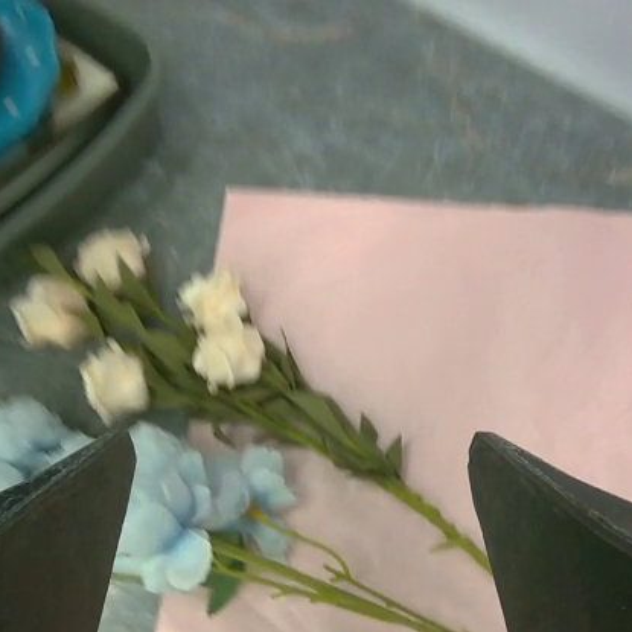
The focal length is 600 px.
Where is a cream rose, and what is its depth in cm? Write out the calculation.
Pixel: (116, 389)
Opposite edges: (101, 349), (127, 413)
Apparent size = √((127 - 101)² + (413 - 349)²) = 69 px
True size ≈ 4.1 cm
Distance = focal length × true size / apparent size = 600 × 4.1 / 69 = 35.7 cm
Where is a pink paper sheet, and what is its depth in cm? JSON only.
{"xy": [623, 346], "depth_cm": 39.9}
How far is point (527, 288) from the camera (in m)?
0.416
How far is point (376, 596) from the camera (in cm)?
32.7
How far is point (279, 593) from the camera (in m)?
0.325
